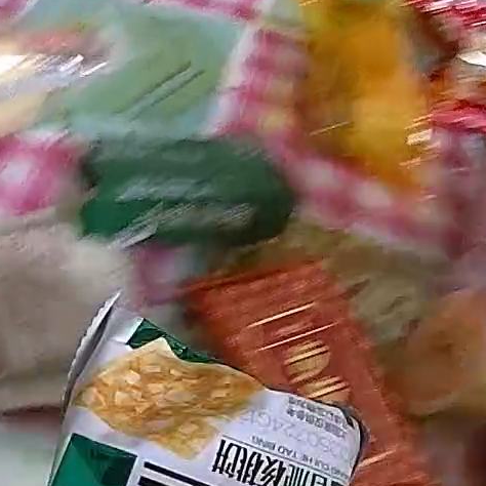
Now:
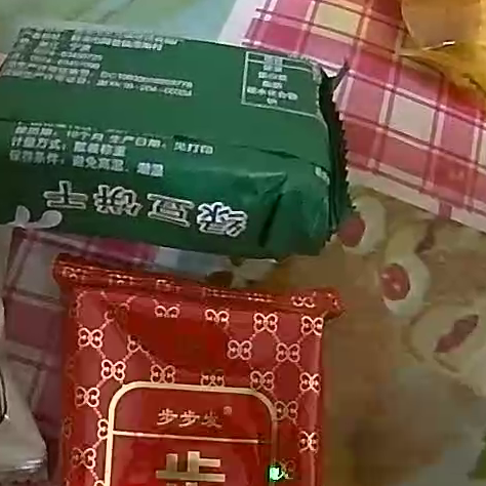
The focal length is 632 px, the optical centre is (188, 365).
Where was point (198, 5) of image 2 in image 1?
[187, 113]
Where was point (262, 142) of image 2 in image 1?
[242, 177]
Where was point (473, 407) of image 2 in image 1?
[368, 328]
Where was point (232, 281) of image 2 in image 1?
[222, 261]
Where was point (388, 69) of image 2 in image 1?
[304, 149]
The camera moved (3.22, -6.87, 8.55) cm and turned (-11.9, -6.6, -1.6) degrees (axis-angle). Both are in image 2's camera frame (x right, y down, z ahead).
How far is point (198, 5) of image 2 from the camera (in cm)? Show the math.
Same point in image 1: (187, 113)
Lens distortion: too large to triangulate
Depth ~ 15.5 cm
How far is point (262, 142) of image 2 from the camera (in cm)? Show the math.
Same point in image 1: (242, 177)
Lens distortion: too large to triangulate
Depth ~ 11.2 cm
